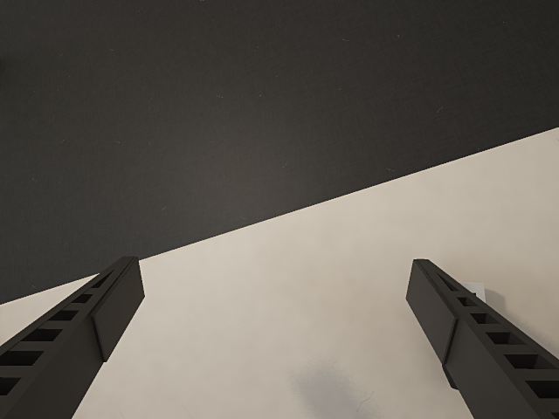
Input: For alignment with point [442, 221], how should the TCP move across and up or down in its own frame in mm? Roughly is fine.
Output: 68 mm to the right, 14 mm up.
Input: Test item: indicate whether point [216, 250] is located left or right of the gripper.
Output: Left.
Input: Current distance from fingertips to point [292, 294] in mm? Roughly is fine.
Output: 31 mm.
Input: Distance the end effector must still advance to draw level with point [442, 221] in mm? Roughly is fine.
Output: 20 mm.
